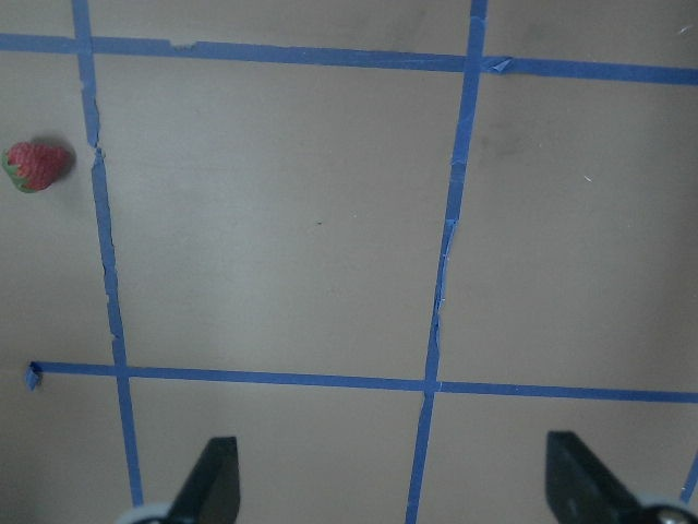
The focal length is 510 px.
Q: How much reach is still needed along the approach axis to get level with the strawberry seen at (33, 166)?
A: Moving straight along its axis, the tool tip reaches the level of the strawberry seen at (33, 166) after 170 mm.
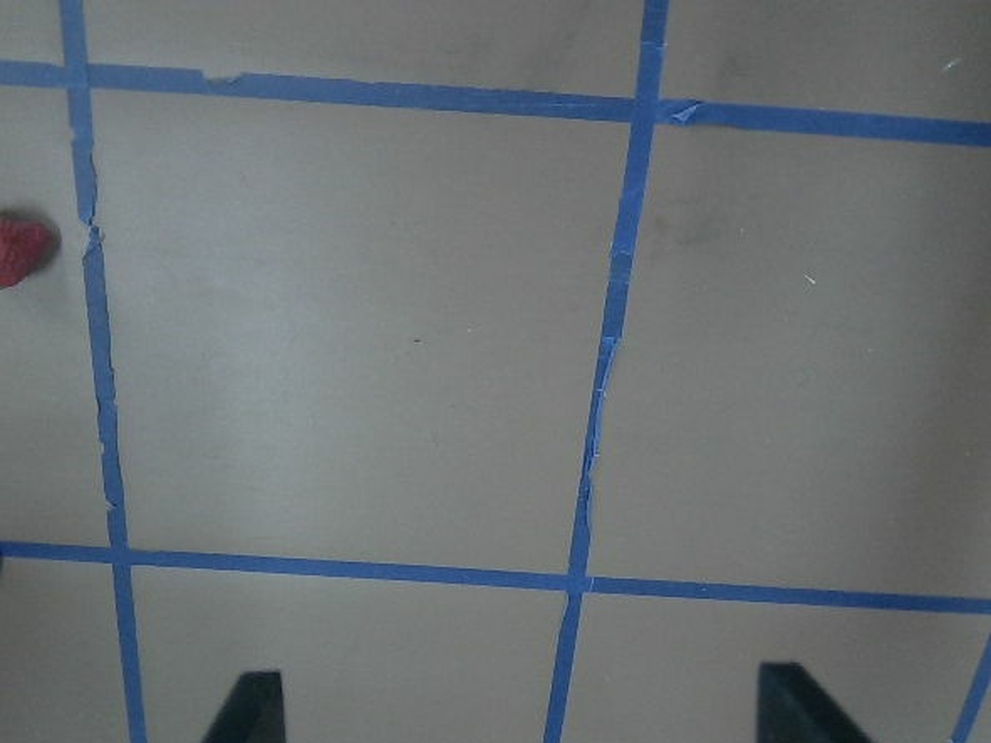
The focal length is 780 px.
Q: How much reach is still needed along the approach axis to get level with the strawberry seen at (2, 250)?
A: Moving straight along its axis, the tool tip reaches the level of the strawberry seen at (2, 250) after 186 mm.
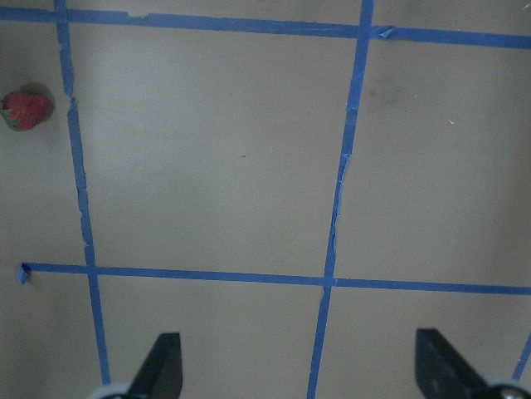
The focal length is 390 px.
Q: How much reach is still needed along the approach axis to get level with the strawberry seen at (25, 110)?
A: Moving straight along its axis, the tool tip reaches the level of the strawberry seen at (25, 110) after 165 mm.
